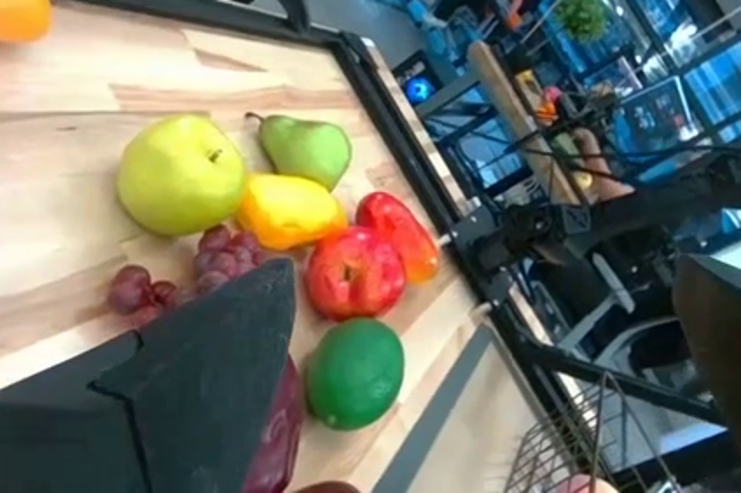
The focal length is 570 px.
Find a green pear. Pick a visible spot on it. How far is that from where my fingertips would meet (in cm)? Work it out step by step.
Where the fingertips would meet: at (485, 283), depth ≈ 11.0 cm
Green pear: at (306, 144), depth ≈ 51.0 cm
Forward = object depth - fingertip depth = 51.0 - 11.0 = 40.0 cm
Right of the fingertips ≈ -12.4 cm
Down from the fingertips ≈ -5.5 cm
Distance = √(forward² + right² + down²) = √(40.0² + (-12.4)² + (-5.5)²) = 42.2 cm
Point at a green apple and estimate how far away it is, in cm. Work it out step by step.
Location: (180, 172)
Edge pixels: (180, 116), (180, 235)
Apparent size = 235 - 116 = 119 px
Real size ≈ 7.6 cm
Depth = focal length × real size / apparent size = 570 × 7.6 / 119 = 36.4 cm
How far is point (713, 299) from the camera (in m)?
0.093
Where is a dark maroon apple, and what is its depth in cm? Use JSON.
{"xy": [275, 460], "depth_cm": 29.3}
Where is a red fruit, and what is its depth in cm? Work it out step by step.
Location: (383, 214)
Edge pixels: (367, 198), (434, 274)
Apparent size = √((434 - 367)² + (274 - 198)²) = 101 px
Real size ≈ 10.7 cm
Depth = focal length × real size / apparent size = 570 × 10.7 / 101 = 60.4 cm
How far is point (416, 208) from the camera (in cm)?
76.3
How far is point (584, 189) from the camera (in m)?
2.017
